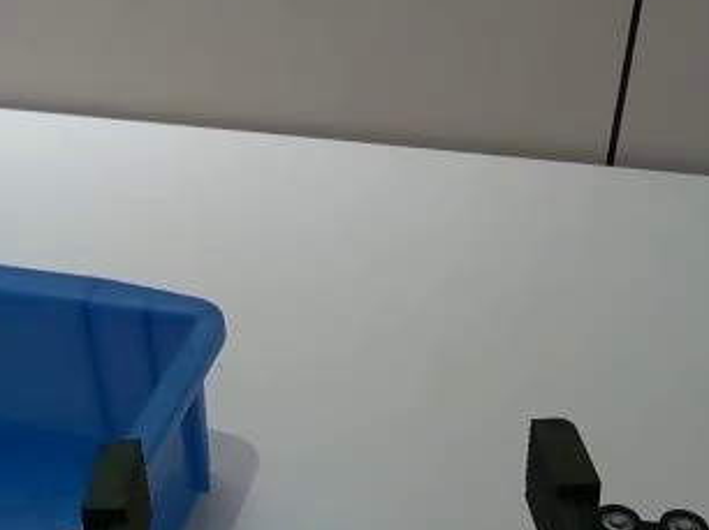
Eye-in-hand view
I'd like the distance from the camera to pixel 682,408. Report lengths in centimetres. 37.8 cm
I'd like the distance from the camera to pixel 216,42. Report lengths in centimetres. 54.4 cm
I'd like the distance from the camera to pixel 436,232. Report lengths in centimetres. 47.3 cm
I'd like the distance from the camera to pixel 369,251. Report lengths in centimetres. 45.9 cm
